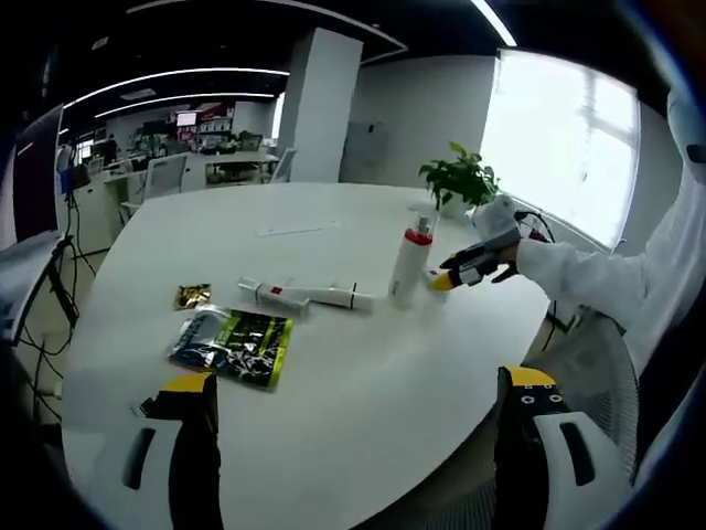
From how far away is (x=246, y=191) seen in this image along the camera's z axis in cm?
89.7

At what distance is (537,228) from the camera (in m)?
1.163

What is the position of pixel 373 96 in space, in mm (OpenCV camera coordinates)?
(258, -2711, 3047)

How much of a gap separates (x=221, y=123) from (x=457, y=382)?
5.952 m

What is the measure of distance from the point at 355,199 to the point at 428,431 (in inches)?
37.19

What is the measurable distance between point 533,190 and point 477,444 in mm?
2488

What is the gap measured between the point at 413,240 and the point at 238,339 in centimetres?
28.6

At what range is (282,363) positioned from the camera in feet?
0.853

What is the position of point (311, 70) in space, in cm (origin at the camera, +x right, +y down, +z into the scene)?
(-56.7, -241.6, 210.5)

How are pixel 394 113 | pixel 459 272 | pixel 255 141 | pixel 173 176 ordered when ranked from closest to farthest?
pixel 459 272, pixel 173 176, pixel 394 113, pixel 255 141

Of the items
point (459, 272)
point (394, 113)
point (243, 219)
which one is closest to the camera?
point (459, 272)

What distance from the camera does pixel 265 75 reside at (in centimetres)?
389.9

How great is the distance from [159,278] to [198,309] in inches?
5.70

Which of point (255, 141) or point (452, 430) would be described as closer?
point (452, 430)

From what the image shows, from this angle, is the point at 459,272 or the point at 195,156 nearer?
the point at 459,272

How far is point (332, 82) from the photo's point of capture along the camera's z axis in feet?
7.619

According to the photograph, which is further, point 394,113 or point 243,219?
point 394,113

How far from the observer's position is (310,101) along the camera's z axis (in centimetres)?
233.7

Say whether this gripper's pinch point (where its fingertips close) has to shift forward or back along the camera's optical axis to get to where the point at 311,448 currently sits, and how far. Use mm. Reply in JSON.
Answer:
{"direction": "forward", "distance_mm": 50}

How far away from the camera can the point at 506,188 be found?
2.021 meters

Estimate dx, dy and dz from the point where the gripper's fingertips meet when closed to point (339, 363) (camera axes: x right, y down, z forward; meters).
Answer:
(-0.020, 0.074, 0.153)

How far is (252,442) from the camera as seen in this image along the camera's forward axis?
0.537 feet

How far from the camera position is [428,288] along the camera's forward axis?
1.525 feet

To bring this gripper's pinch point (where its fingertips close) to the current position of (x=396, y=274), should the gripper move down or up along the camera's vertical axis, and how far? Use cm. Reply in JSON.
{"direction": "up", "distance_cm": 3.6}

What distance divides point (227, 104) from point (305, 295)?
6214 millimetres

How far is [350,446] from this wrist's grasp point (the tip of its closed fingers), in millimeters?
144

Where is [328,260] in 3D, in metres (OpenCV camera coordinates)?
(-0.063, -0.011, 0.500)
